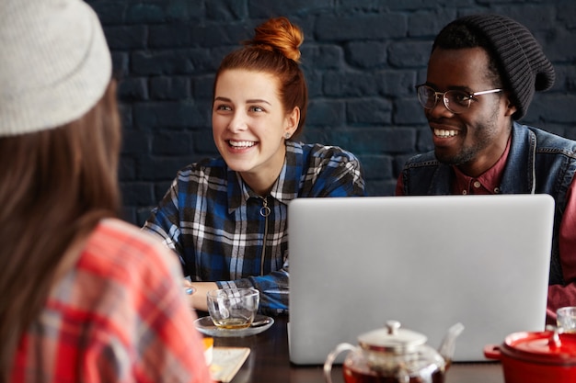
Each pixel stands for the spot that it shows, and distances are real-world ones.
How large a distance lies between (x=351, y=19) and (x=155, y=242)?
1.92 m

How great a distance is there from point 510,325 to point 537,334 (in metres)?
0.13

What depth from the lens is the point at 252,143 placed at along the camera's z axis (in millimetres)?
2074

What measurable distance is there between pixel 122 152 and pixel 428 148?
1095 millimetres

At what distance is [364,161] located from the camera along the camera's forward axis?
2.55 metres

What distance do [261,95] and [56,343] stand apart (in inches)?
58.0

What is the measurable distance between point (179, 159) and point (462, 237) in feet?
5.39

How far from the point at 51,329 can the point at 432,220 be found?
654 millimetres

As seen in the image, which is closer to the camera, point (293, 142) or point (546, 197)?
point (546, 197)

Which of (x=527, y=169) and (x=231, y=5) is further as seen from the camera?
(x=231, y=5)

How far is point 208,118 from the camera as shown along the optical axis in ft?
8.54

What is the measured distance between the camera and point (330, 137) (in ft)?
8.38

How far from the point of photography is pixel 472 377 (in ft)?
3.76

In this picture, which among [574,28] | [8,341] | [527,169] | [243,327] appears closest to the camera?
[8,341]

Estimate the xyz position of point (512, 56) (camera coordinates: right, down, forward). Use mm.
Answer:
(570, -344, 1862)

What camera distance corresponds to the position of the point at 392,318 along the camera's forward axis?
1175 mm

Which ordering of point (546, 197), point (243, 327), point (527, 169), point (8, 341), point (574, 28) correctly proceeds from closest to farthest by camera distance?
point (8, 341) → point (546, 197) → point (243, 327) → point (527, 169) → point (574, 28)

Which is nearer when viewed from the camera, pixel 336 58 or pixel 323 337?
pixel 323 337

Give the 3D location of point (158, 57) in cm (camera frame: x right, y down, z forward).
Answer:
(-46, -48, 261)

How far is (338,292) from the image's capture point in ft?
3.85

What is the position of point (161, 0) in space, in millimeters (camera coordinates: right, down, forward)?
(-447, -676, 2584)

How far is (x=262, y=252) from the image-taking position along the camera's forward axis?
2.04m

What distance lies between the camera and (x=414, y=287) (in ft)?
3.83
